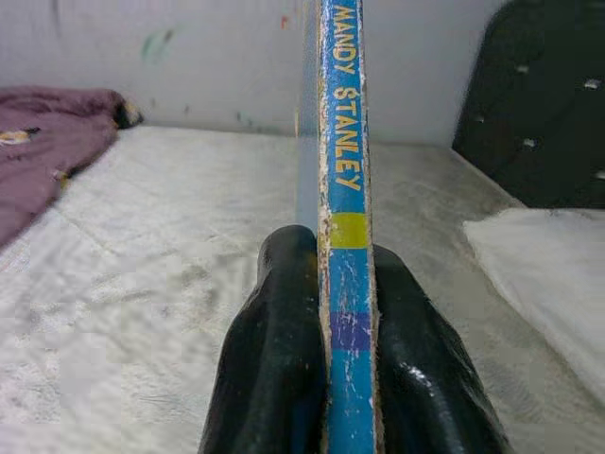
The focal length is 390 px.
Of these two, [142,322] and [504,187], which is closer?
[142,322]

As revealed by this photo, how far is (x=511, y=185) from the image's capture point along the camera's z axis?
113.1cm

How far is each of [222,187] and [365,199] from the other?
3.103 ft

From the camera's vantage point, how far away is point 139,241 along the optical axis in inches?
29.48

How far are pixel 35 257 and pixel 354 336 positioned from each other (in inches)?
30.80

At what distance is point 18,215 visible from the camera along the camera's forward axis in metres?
0.756

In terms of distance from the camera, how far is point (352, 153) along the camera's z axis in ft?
0.236

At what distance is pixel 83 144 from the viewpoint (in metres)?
1.076

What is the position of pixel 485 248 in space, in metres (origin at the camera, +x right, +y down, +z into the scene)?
(0.366, 0.045, 0.774)

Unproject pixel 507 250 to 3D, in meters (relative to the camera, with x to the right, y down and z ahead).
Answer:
(0.387, 0.046, 0.730)

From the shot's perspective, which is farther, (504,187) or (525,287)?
(504,187)

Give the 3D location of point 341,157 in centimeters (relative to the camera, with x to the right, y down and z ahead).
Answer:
(0.7, -1.3, 7.2)

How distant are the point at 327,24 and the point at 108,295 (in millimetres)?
637

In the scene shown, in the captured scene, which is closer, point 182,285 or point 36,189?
point 182,285

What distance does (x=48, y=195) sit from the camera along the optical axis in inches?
32.92

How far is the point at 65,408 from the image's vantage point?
448mm

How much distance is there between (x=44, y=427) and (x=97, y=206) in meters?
0.524

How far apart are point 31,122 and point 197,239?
0.788 meters

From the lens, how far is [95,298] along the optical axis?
60.5 cm

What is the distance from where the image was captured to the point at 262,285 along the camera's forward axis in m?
0.073

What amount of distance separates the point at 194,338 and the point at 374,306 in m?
0.542

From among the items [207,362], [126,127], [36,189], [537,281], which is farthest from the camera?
[126,127]

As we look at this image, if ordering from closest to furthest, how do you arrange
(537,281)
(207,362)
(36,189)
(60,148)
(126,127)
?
(207,362), (537,281), (36,189), (60,148), (126,127)
